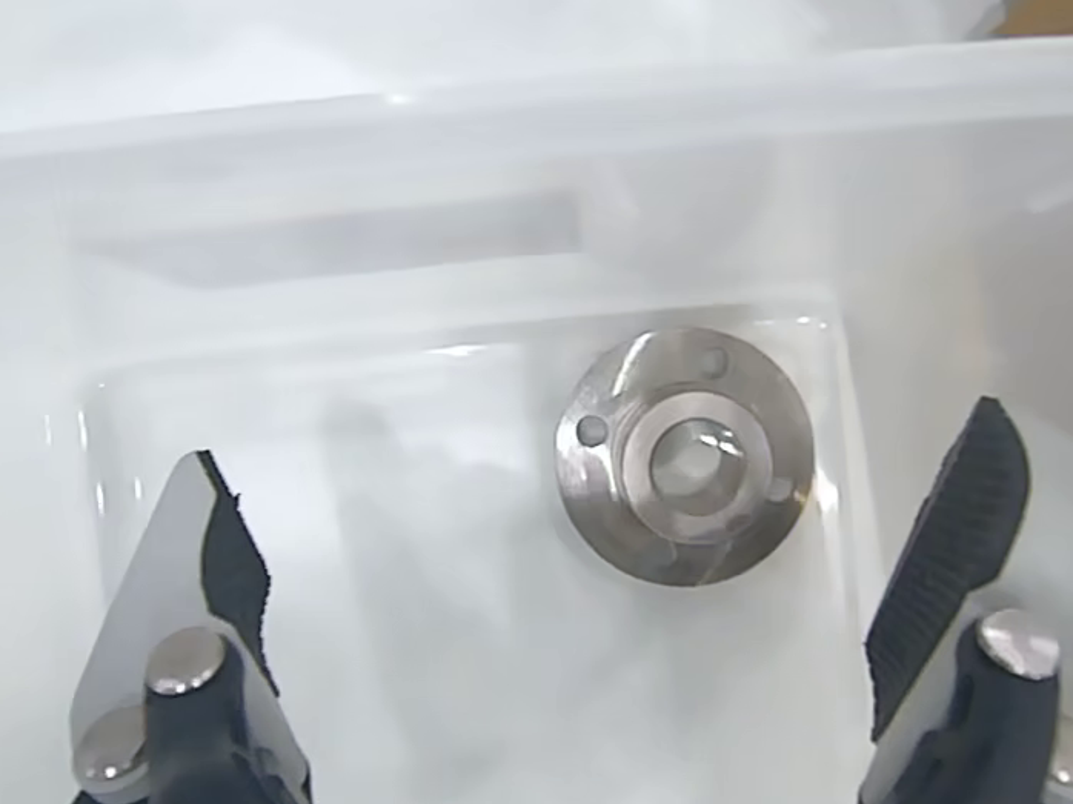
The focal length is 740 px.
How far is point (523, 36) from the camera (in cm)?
17.0
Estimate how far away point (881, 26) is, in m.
0.171
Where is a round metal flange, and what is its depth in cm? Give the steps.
Location: (683, 437)
Edges: (557, 456), (813, 456)
Span in pixels = 813 - 557 = 256 px
Physical span: about 6.0 cm
Distance from the camera = focal length * physical span / span in pixels = 740 * 6.0 / 256 = 17.3 cm
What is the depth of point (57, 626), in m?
0.170
